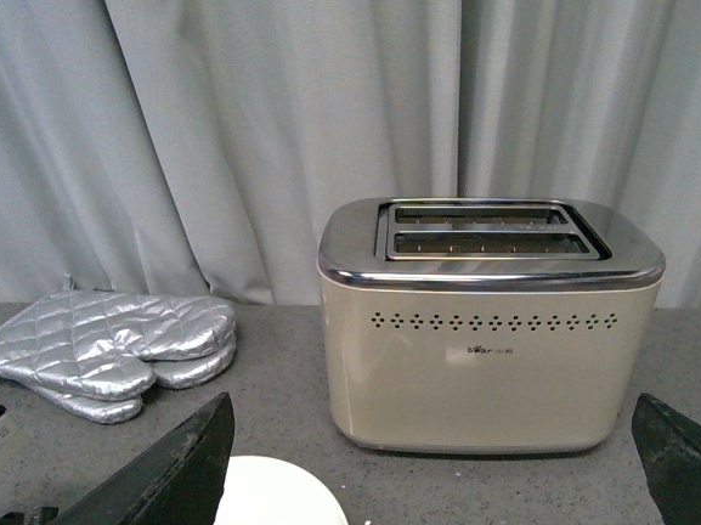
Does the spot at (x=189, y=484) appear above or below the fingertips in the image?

below

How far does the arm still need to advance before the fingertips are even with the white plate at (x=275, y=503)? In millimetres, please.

161

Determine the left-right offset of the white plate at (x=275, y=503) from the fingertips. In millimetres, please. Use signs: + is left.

+91

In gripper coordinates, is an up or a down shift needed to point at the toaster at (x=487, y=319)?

down

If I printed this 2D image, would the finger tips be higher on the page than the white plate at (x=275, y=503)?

yes

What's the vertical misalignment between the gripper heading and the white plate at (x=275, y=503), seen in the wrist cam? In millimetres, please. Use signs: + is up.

-247

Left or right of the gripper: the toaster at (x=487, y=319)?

right

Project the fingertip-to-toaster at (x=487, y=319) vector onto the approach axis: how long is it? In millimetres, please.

201

